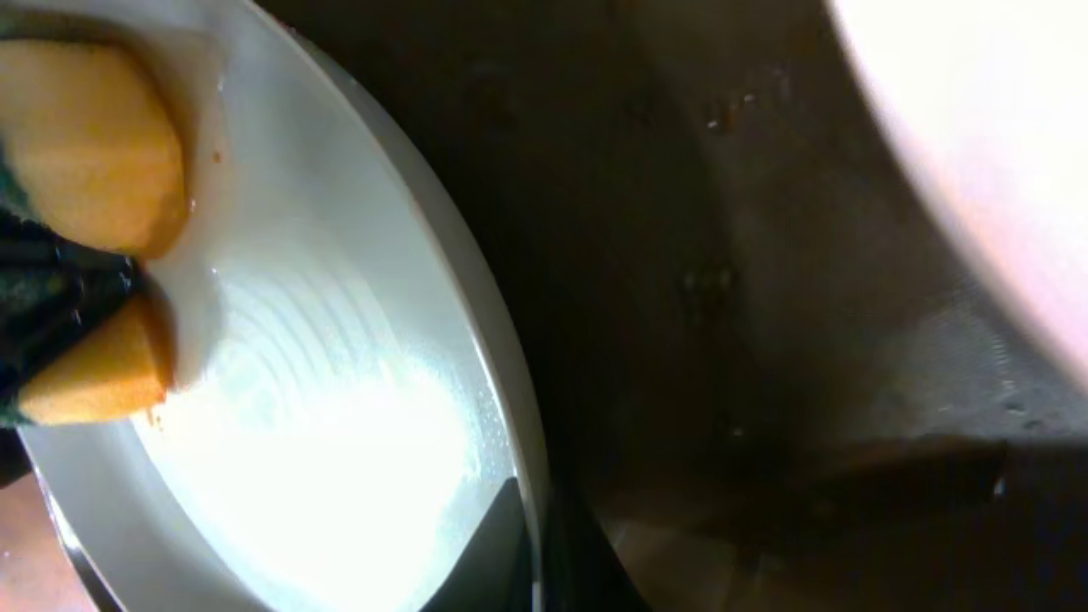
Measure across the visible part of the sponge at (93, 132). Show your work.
Physical size: about 4.4 cm
Edges: (93, 45), (93, 247)
Size in the image = 247 - 45 = 202 px
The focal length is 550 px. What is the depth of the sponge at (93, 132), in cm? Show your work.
Depth = focal length * physical size / size in the image = 550 * 4.4 / 202 = 12.0 cm
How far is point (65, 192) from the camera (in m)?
0.116
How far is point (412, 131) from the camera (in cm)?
9.9
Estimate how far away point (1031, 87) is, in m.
0.059
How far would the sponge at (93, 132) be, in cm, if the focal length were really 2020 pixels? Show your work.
Depth = focal length * physical size / size in the image = 2020 * 4.4 / 202 = 44.0 cm
